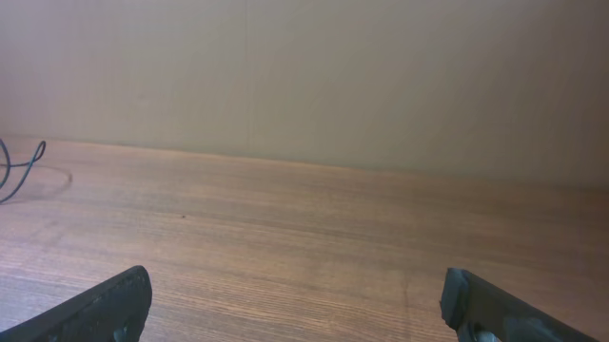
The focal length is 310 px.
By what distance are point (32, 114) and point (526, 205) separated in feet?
3.425

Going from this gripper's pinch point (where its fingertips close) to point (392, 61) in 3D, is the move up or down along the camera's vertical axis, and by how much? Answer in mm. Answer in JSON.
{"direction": "up", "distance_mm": 228}

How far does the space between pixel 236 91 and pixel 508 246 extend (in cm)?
52.4

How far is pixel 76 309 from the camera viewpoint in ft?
0.210

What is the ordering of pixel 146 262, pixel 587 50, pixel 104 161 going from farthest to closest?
pixel 104 161
pixel 587 50
pixel 146 262

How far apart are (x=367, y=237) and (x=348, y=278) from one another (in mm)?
83

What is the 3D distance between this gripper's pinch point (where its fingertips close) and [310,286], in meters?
0.262

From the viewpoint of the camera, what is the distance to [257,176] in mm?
578

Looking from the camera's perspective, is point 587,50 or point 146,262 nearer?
point 146,262

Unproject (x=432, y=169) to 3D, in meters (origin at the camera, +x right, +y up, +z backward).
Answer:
(0.261, 0.002, -0.612)

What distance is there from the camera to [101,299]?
0.231 feet

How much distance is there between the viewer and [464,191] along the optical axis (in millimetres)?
543

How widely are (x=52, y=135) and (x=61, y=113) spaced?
71 mm

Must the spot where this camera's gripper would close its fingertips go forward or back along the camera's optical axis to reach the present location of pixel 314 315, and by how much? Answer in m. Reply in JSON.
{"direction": "forward", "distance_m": 0.211}

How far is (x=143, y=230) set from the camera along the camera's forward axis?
1.385ft

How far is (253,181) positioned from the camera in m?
0.557

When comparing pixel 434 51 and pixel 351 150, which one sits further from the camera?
pixel 351 150

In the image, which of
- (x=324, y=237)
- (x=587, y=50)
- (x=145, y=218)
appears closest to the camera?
(x=324, y=237)

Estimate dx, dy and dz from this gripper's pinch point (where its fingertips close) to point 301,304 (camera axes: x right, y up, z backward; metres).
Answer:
(0.000, -0.103, -0.222)

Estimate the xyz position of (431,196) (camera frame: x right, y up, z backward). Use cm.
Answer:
(22.2, -4.4, -52.6)

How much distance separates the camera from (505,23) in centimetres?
49.2

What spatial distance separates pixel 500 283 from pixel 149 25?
0.704m

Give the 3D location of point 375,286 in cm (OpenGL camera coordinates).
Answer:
(8.2, -12.9, -34.2)

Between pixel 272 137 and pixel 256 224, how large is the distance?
250mm

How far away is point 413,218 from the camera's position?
0.465m

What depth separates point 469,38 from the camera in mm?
510

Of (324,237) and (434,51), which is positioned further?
(434,51)
